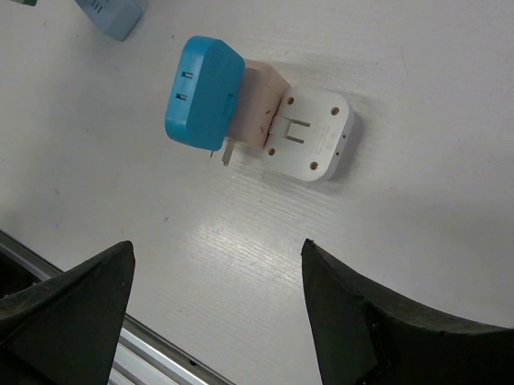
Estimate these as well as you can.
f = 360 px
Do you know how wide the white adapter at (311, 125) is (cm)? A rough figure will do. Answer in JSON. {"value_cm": 6}
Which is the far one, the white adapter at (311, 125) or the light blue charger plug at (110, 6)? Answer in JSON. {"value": "light blue charger plug"}
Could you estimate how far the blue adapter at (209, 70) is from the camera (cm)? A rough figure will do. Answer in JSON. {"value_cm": 21}
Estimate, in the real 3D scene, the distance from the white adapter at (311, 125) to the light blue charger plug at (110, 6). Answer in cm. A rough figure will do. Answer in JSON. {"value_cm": 25}
